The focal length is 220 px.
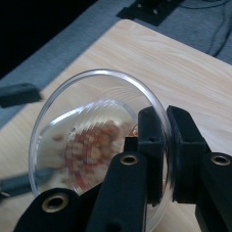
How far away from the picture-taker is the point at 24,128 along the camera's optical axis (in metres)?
0.49

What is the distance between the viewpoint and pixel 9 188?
0.572 ft

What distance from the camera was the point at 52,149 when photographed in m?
0.15

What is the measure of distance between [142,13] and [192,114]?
49.83 inches

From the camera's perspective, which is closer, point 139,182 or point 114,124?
point 139,182

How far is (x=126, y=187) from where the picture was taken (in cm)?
6.1

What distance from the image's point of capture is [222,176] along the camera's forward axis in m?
0.06

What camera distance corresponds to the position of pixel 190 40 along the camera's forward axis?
4.056 ft

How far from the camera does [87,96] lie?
0.15 meters

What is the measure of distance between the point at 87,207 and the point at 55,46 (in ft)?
4.78

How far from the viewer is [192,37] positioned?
124.4 centimetres

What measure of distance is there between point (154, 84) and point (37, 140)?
12.94 inches

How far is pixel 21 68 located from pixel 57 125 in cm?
133.9

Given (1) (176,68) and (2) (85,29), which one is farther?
(2) (85,29)

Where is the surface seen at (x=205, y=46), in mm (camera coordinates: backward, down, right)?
(-1186, -387, 500)

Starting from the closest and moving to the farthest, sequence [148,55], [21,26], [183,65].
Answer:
[183,65] < [148,55] < [21,26]

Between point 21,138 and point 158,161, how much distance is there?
0.45 meters

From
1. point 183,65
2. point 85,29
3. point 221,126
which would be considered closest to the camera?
point 221,126

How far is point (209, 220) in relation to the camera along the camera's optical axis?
0.228 feet

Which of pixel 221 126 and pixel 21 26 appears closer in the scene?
pixel 221 126

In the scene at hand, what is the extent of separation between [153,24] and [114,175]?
4.820 feet

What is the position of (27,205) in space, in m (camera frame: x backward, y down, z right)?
(-0.389, 0.152, -0.148)

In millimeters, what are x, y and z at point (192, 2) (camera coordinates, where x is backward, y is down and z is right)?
(-1383, -734, 495)
